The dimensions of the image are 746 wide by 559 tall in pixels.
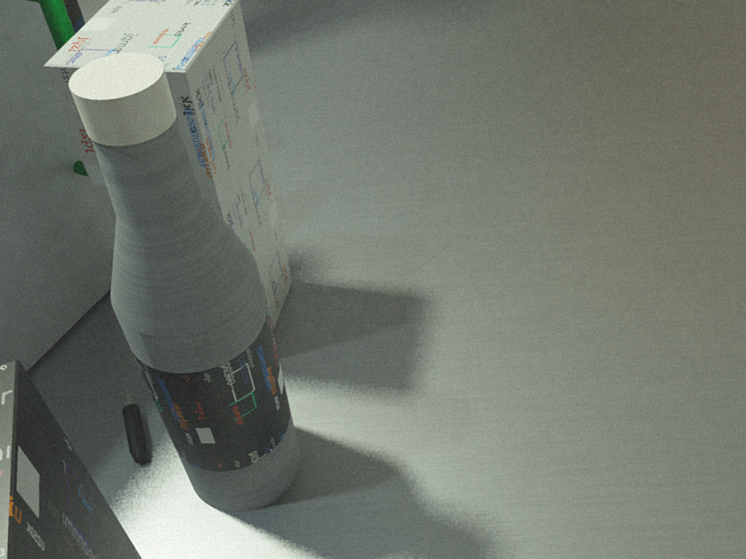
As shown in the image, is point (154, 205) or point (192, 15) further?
point (192, 15)

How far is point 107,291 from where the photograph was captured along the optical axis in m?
0.49

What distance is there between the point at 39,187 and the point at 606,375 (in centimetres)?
34.4

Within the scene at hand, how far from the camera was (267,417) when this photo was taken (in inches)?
13.28

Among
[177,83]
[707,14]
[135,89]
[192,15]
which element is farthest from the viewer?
[707,14]

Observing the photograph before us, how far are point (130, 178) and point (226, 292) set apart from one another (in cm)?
5.9

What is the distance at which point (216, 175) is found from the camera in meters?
0.35

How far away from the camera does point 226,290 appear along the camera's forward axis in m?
0.28

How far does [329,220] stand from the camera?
53.9cm

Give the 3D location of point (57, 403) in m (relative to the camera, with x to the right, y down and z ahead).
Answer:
(-0.186, 0.073, 0.432)

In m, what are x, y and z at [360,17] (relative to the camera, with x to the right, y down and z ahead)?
(-0.013, -0.279, 0.778)

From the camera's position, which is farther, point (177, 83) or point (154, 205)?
point (177, 83)

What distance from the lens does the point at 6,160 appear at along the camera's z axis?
393 millimetres

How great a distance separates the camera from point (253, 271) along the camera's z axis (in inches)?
11.72

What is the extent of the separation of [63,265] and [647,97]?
0.49 m

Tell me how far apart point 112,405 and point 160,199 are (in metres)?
0.22

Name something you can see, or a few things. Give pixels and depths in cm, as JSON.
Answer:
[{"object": "bottle", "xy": [187, 293], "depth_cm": 27.3}]

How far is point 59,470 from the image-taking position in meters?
0.26
